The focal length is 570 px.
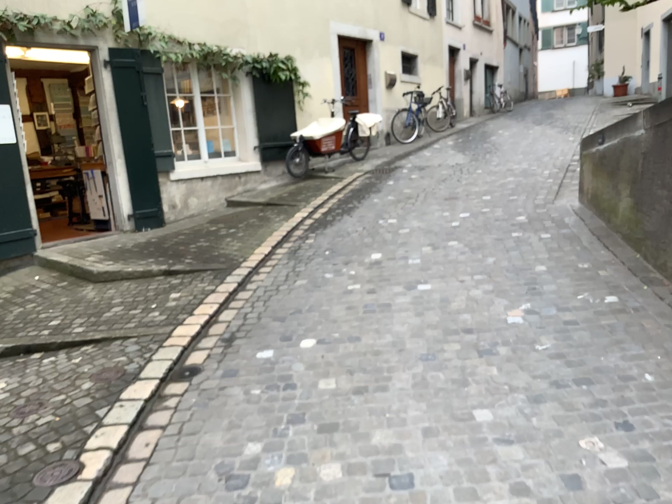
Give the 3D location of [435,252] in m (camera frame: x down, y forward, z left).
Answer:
(0.00, 4.95, -0.92)

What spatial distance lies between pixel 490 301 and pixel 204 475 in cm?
222

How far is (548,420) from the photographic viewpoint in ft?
8.13

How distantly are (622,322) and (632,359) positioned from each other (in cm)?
44

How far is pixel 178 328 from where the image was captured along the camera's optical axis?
13.0 feet

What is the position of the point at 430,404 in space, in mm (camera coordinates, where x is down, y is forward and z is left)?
(732, 2721, -483)

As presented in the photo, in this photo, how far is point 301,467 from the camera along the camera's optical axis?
236 cm

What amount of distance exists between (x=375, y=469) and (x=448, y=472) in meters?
0.29

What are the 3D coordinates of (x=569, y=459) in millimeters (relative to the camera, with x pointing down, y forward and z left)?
(815, 2223, -942)

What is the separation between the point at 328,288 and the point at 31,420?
7.41 ft

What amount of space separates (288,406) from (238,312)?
1512 mm

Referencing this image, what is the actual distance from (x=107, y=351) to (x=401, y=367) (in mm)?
1948

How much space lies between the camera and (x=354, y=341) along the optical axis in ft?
11.5

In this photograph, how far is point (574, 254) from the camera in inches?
173

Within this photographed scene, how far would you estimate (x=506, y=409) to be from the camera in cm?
260

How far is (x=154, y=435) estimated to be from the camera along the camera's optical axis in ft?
8.92

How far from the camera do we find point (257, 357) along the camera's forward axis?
11.4 feet

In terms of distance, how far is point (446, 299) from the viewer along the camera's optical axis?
3938mm
